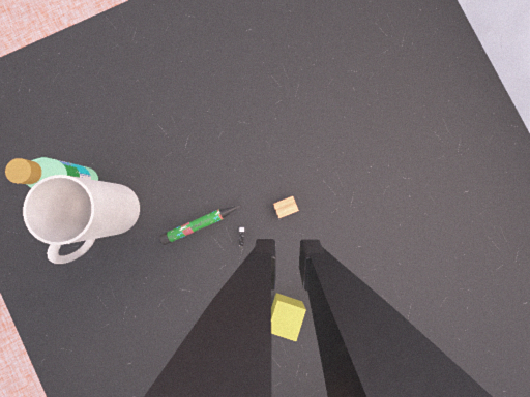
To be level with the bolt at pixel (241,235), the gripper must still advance 19.8 centimeters.
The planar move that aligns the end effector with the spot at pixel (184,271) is 14.8 centimeters left and 15.2 centimeters down.
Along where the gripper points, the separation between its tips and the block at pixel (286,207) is 20.7 centimeters.
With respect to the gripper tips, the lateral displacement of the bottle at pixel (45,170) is 29.7 centimeters left.
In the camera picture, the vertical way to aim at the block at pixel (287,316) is down.
